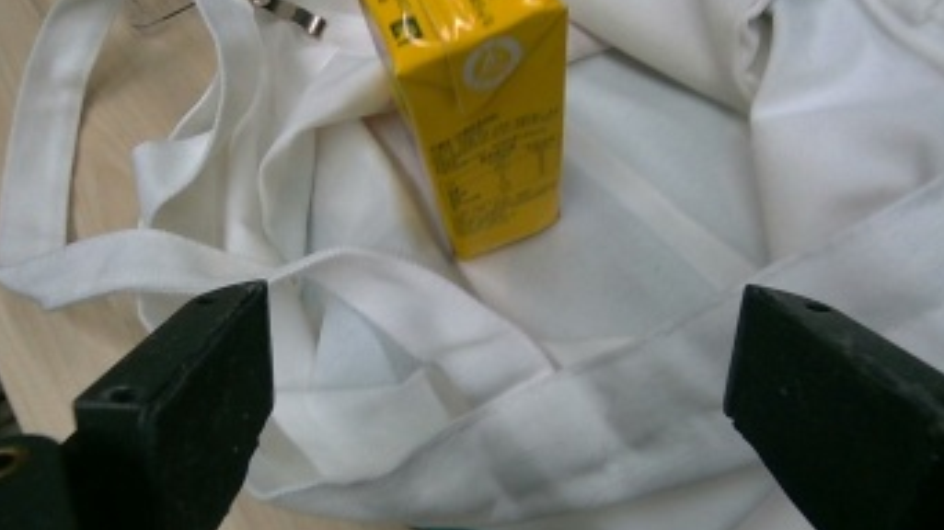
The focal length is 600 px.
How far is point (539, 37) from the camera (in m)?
0.137
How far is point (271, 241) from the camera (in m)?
0.214
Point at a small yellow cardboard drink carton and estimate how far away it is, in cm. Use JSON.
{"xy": [465, 9], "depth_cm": 13.3}
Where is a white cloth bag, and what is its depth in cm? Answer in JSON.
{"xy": [796, 147], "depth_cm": 19.1}
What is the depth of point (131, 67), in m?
0.284
